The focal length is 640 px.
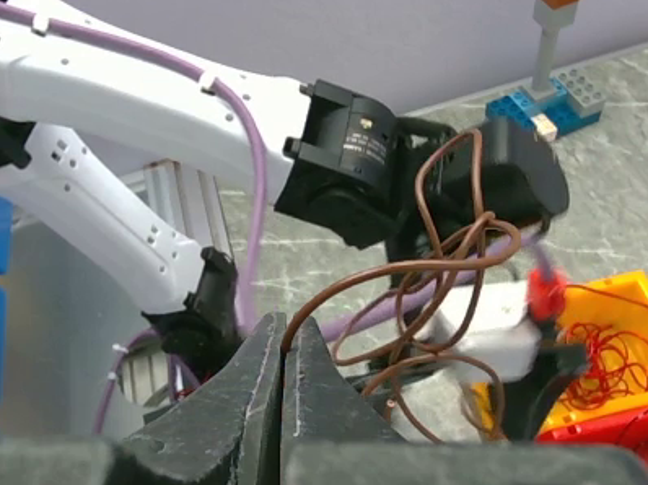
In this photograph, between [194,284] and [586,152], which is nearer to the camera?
[194,284]

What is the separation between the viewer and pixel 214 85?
36.2cm

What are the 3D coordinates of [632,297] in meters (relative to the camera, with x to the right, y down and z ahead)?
(0.282, 0.050, 0.587)

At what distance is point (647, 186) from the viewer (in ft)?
2.44

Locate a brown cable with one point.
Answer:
(469,269)

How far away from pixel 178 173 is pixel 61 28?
19.75 inches

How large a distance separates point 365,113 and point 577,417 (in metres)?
0.32

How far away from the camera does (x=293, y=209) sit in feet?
1.28

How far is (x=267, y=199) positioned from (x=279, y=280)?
0.35 meters

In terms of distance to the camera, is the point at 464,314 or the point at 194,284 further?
the point at 194,284

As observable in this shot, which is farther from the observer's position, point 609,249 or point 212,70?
point 609,249

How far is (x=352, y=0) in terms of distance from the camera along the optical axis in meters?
0.74

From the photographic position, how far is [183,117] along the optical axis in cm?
35.6

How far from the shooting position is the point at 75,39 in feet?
1.17

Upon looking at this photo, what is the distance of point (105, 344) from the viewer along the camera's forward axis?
708 millimetres

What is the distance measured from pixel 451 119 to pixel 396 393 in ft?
1.83

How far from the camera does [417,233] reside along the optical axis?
0.40m

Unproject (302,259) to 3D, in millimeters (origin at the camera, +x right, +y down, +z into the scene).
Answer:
(-26, 20, 745)
